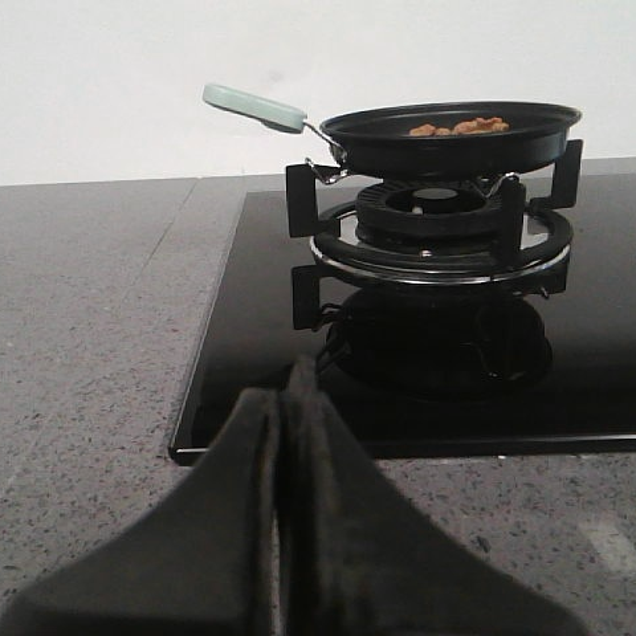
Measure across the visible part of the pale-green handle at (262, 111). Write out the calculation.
Physical size ≈ 6.8 cm
Edges: (203, 91), (309, 127)
Size in pixels = √((309 − 203)² + (127 − 91)²) = 112 px
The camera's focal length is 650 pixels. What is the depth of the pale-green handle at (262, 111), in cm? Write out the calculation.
Distance from the camera = focal length × physical size ÷ size in pixels = 650 × 6.8 ÷ 112 = 39.5 cm
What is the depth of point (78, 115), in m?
0.698
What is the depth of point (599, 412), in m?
0.263
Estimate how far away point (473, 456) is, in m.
0.247
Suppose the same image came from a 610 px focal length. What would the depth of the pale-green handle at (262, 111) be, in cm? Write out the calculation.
Distance from the camera = focal length × physical size ÷ size in pixels = 610 × 6.8 ÷ 112 = 37.0 cm
